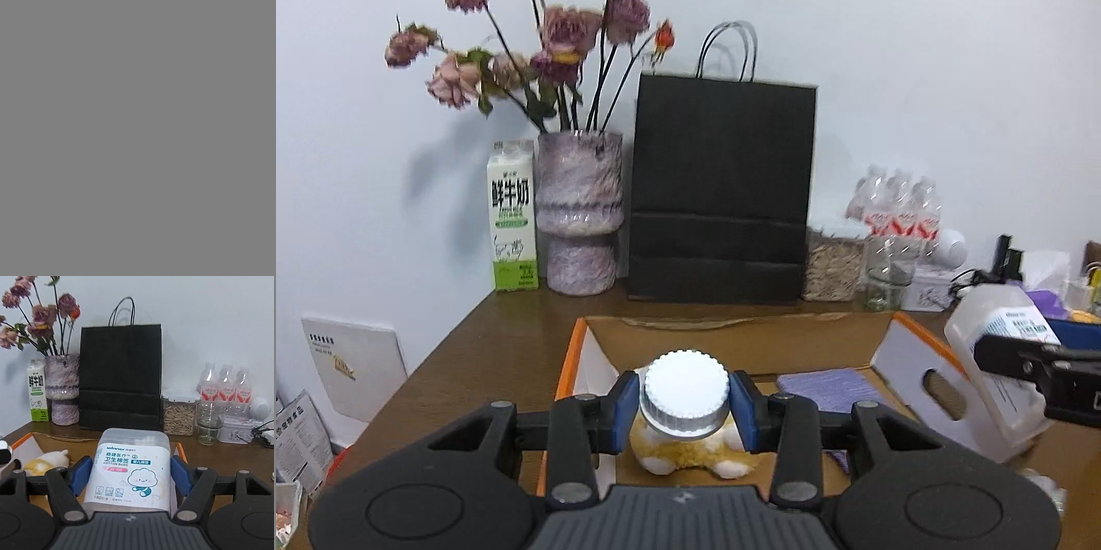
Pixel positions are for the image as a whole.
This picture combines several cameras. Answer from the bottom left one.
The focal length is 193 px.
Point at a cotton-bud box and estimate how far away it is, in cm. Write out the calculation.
Location: (131, 470)
Edges: (90, 472), (170, 469)
Span in the image = √((170 - 90)² + (472 - 469)²) = 80 px
Real span ≈ 5.1 cm
Depth = focal length · real span / span in the image = 193 · 5.1 / 80 = 12.3 cm
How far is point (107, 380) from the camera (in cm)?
56.7
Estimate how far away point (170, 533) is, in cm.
4.7
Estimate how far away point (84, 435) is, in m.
0.57
